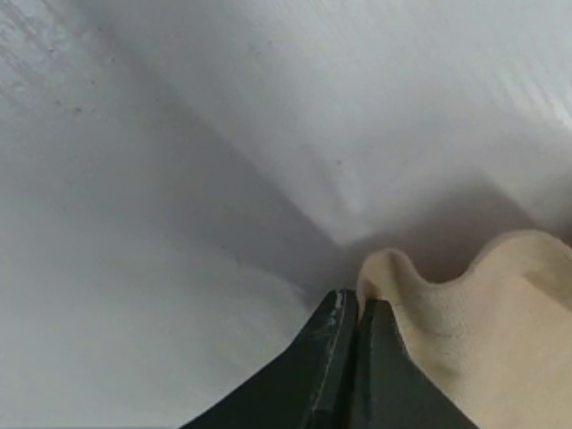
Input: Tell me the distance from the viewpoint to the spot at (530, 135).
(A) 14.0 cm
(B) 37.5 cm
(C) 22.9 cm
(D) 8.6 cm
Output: A
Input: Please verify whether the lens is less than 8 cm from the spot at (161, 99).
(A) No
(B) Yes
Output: A
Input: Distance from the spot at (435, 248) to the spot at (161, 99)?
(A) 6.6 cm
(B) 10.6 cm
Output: A
